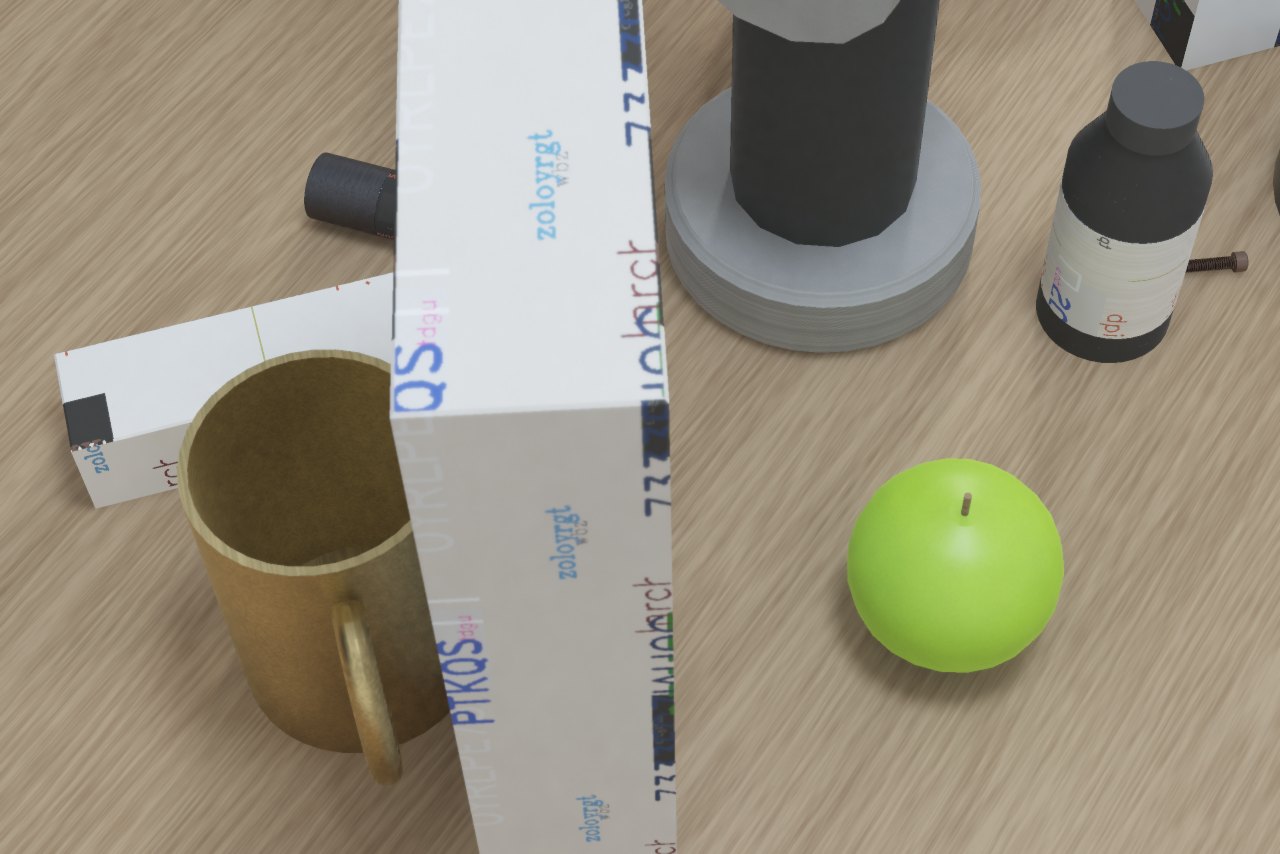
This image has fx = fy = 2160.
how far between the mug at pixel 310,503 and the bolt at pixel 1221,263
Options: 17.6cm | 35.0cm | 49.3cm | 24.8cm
35.0cm
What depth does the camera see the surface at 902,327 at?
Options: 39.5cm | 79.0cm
79.0cm
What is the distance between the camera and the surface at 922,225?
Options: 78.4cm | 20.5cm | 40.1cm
78.4cm
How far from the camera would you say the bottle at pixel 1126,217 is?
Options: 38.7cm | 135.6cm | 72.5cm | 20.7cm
72.5cm
